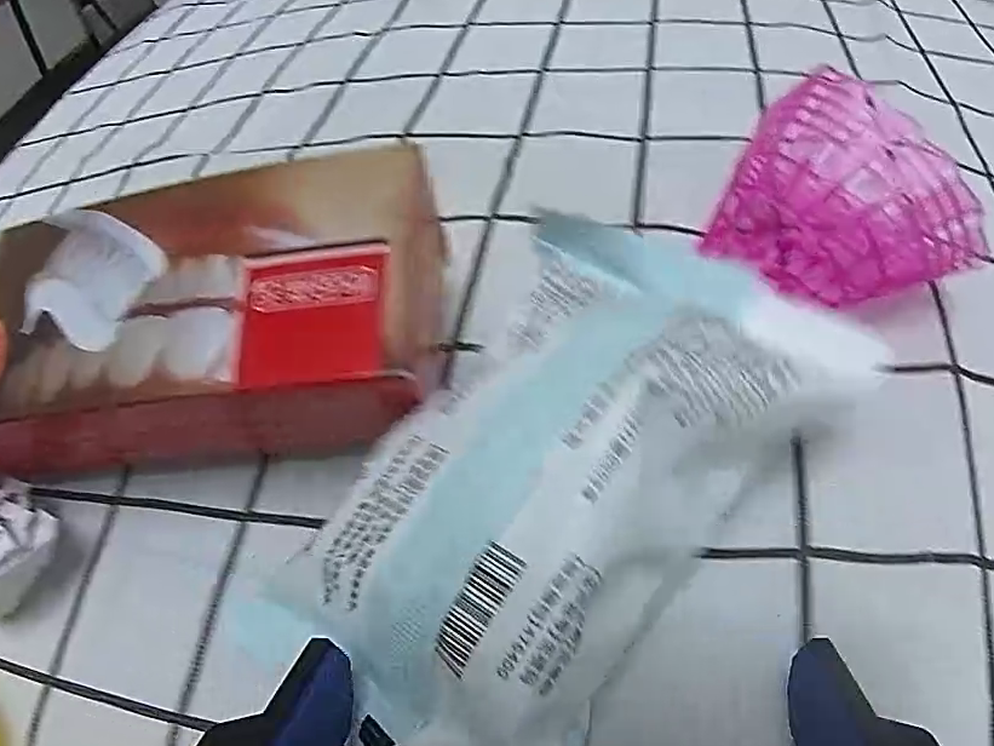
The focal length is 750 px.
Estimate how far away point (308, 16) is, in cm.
29.9
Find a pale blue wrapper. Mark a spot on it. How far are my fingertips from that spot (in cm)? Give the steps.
Where the fingertips would meet: at (576, 686), depth ≈ 12.9 cm
Pale blue wrapper: at (543, 489), depth ≈ 11.2 cm
Forward = object depth − fingertip depth = 11.2 − 12.9 = -1.7 cm
Right of the fingertips ≈ -0.5 cm
Down from the fingertips ≈ -3.5 cm
Total distance = √(forward² + right² + down²) = √((-1.7)² + (-0.5)² + (-3.5)²) = 3.9 cm
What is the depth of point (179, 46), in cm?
30.6
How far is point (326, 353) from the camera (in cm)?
11.9
